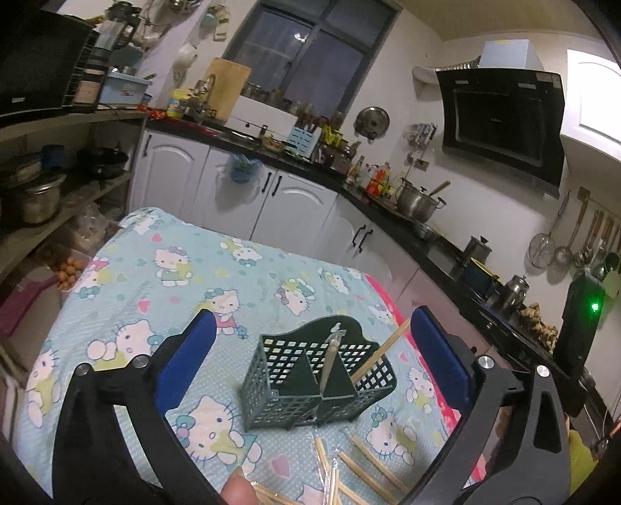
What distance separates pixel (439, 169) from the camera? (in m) 1.449m
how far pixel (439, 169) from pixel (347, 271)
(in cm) 120.1cm
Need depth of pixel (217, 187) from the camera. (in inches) 50.2in
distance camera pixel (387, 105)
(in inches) 68.8in
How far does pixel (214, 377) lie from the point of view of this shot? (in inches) 11.0in
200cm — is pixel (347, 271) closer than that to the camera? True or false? true
